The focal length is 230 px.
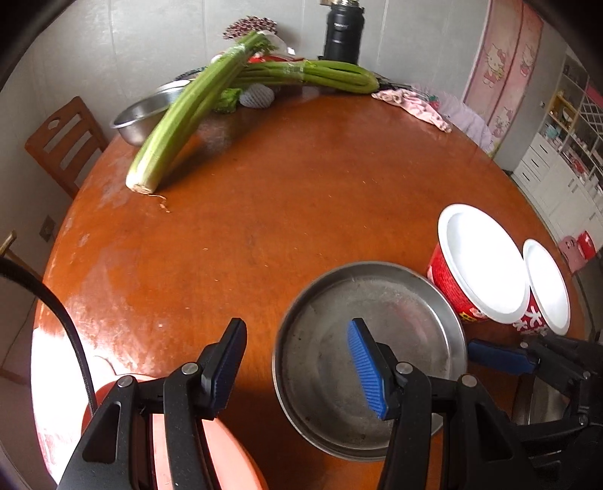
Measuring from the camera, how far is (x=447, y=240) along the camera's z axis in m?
0.144

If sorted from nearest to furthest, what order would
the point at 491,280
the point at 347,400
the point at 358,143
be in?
the point at 347,400
the point at 491,280
the point at 358,143

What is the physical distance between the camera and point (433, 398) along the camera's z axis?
0.208ft

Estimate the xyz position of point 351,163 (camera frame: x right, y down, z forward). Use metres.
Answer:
(0.066, -0.126, 0.267)

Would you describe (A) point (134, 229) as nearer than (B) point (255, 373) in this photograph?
No

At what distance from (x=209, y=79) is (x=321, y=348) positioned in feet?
1.145

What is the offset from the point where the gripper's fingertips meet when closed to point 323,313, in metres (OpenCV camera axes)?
(0.018, 0.000, 0.031)

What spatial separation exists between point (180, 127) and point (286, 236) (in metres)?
0.187

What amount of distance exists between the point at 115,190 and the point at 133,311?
0.658 ft

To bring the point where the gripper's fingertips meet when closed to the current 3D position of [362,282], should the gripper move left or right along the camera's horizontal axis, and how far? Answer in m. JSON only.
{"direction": "right", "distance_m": 0.048}

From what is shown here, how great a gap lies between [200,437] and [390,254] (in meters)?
0.194

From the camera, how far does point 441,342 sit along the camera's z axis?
0.149m

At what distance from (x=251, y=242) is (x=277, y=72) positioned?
0.360 meters

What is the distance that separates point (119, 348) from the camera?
0.454 feet

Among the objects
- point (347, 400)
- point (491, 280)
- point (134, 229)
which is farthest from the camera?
point (134, 229)

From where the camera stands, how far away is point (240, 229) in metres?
0.203

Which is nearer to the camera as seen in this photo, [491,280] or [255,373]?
[255,373]

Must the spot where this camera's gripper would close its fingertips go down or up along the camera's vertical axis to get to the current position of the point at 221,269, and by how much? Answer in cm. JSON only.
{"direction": "up", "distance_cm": 3.0}

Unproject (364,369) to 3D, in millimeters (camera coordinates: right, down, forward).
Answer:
(28, 45, 89)

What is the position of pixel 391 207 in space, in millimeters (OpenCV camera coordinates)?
(99, -60, 230)

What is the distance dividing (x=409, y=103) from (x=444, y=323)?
1.652 ft

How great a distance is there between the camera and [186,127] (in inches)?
8.73

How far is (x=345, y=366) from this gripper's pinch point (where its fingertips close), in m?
0.050

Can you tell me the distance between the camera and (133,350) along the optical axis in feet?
0.458

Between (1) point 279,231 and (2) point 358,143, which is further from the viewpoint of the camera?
(2) point 358,143

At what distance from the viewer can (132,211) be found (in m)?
0.214

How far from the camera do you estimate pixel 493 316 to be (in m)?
0.110
